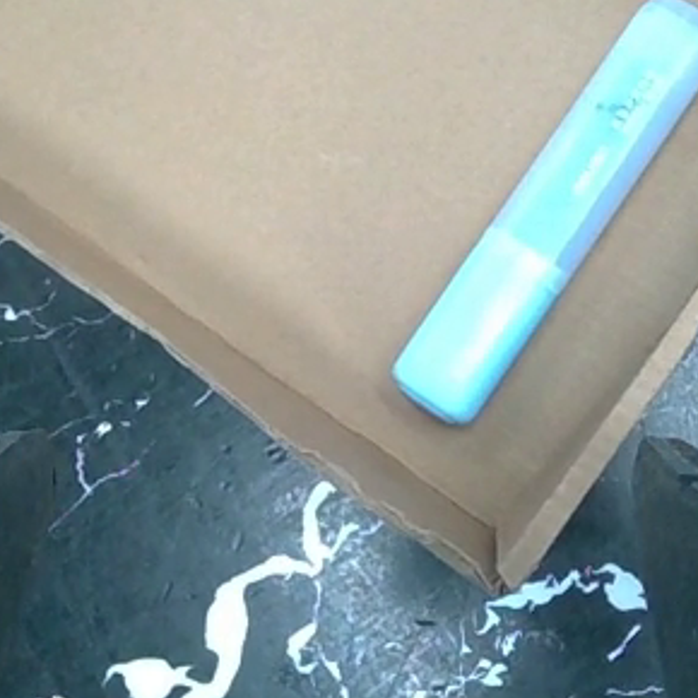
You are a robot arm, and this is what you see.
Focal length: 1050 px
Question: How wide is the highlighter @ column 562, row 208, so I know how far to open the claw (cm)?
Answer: roughly 2.3 cm

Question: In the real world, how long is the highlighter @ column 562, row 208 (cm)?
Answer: roughly 11.9 cm

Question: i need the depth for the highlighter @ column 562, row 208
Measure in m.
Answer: roughly 0.252 m

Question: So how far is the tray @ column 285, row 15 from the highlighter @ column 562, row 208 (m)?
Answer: roughly 0.099 m

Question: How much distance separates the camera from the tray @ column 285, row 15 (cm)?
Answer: roughly 29.0 cm

